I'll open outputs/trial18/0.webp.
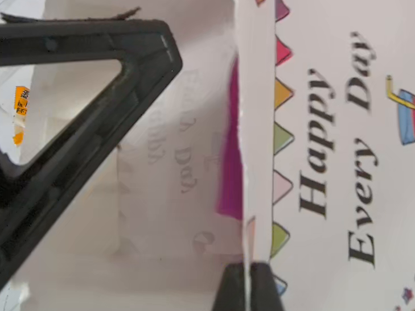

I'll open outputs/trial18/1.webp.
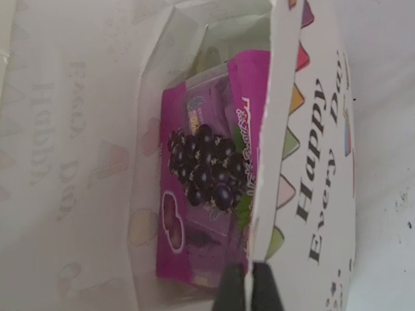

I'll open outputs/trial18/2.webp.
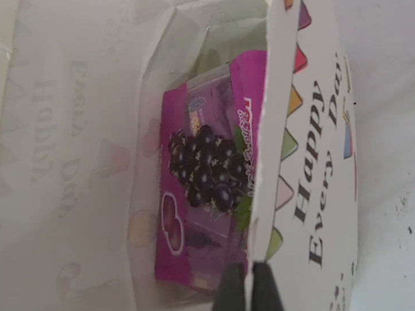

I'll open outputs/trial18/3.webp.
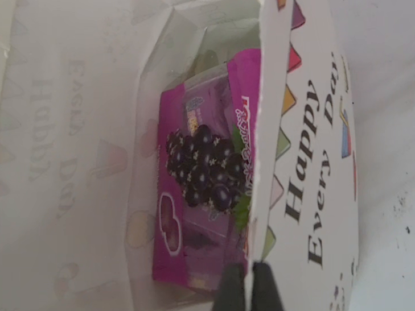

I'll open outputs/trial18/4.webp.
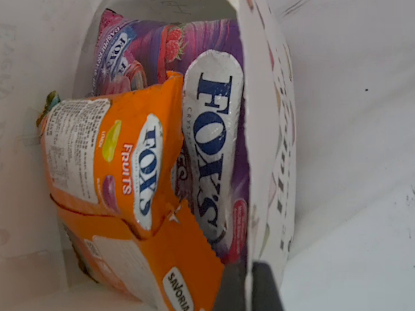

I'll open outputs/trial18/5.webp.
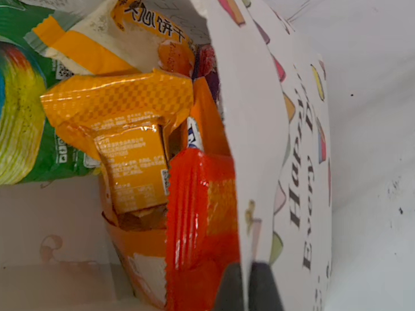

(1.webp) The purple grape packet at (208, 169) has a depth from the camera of 26.2 cm.
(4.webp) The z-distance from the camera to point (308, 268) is 31.8 cm.
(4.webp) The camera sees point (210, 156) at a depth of 18.0 cm.
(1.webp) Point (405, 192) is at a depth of 29.8 cm.
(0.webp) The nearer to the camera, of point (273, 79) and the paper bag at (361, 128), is point (273, 79).
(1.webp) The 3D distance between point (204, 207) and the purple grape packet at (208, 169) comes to 2.3 cm.
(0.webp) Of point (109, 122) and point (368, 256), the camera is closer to point (109, 122).
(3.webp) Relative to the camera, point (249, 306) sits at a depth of 8.5 cm.
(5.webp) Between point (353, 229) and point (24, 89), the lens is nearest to point (24, 89).
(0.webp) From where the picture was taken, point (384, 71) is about 15.2 cm away.
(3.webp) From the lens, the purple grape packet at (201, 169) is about 28.2 cm away.
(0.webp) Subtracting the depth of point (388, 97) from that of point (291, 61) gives -3.5 cm.
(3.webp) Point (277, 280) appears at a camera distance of 10.5 cm.
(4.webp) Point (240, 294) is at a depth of 8.8 cm.
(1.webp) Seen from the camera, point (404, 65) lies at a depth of 30.1 cm.
